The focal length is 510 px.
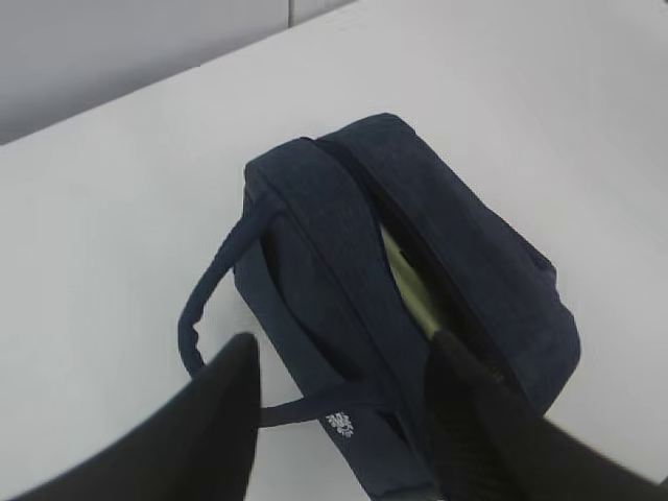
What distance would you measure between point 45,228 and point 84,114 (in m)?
0.127

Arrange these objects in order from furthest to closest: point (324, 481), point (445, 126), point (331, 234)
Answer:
point (445, 126) → point (324, 481) → point (331, 234)

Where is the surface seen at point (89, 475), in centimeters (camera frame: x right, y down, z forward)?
(-3.2, 3.1, 6.7)

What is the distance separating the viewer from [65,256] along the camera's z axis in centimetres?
44.4

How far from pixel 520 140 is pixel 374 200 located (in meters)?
0.307

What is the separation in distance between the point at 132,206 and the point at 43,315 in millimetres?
117

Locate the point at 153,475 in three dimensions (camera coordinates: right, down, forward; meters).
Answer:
(-0.023, 0.031, 0.067)

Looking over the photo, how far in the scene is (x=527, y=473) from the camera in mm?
67

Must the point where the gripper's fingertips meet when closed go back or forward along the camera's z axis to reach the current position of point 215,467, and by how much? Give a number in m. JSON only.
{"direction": "back", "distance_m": 0.038}

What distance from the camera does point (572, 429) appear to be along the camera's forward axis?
0.425 m

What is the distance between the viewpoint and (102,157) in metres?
0.491

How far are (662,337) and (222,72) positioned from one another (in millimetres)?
501

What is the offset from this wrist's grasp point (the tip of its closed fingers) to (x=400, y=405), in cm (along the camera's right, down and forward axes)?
(2.9, 4.9, 12.1)

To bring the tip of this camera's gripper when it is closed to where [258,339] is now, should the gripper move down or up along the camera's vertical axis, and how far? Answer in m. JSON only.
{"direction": "down", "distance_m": 0.057}

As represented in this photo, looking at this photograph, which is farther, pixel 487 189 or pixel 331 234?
pixel 487 189

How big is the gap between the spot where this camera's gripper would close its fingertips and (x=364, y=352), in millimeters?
141

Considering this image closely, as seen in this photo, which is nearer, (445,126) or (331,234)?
(331,234)

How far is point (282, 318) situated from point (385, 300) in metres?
0.109

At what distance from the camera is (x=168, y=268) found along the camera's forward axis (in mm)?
448

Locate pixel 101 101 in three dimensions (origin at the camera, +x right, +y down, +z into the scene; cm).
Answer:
(-24.5, -13.9, 54.7)

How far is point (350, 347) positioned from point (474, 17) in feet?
1.678

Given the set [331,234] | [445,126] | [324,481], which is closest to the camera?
[331,234]

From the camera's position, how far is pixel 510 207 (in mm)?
513

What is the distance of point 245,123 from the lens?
525mm

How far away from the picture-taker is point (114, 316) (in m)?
0.426

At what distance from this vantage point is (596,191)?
1.749 ft
